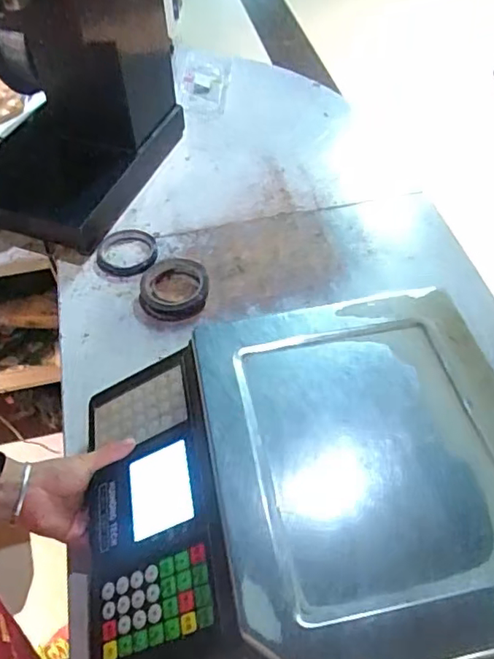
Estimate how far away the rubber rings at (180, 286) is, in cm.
81.1
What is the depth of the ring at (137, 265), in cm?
86.5
